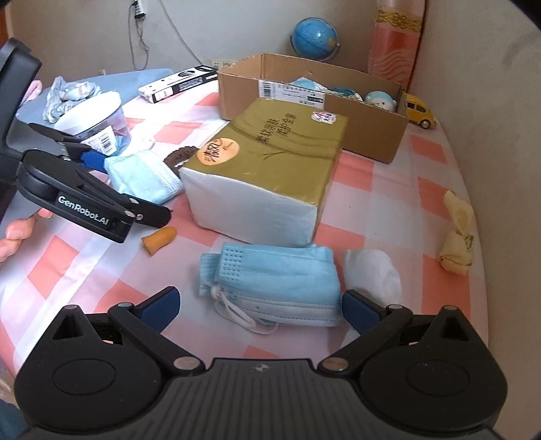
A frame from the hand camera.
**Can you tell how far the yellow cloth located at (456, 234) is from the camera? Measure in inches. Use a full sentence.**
From the viewpoint of this photo, the yellow cloth located at (456, 234) is 6.6 in away.

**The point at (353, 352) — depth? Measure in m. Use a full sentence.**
The point at (353, 352) sits 0.060 m from the camera.

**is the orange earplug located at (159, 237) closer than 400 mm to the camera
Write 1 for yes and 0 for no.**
1

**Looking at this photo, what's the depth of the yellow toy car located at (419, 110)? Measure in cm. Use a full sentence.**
From where the picture was taken, the yellow toy car located at (419, 110) is about 32.2 cm away.

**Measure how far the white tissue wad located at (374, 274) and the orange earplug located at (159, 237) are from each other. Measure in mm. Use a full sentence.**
The estimated distance from the orange earplug located at (159, 237) to the white tissue wad located at (374, 274) is 153 mm.

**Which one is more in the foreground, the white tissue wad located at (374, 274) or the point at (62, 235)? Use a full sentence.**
Of the point at (62, 235) and the white tissue wad located at (374, 274), the one nearer the lens is the white tissue wad located at (374, 274).

